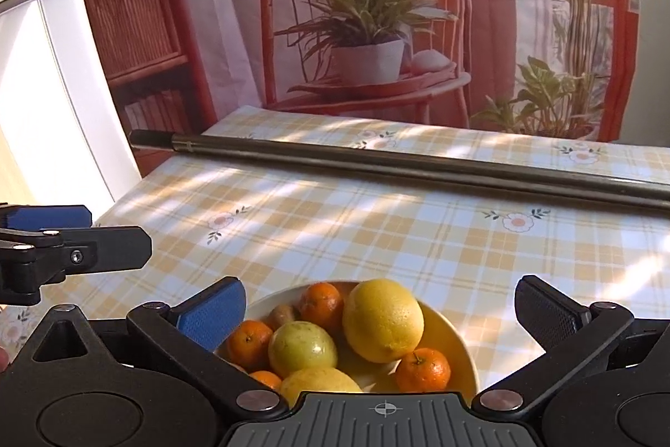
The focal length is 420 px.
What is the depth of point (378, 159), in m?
0.483
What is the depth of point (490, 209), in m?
0.421
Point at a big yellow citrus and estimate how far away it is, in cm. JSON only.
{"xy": [383, 319], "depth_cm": 25.9}
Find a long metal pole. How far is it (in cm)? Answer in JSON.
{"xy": [483, 177], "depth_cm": 44.1}
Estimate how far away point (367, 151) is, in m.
0.495
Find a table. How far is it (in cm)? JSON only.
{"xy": [400, 233], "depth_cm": 40.7}
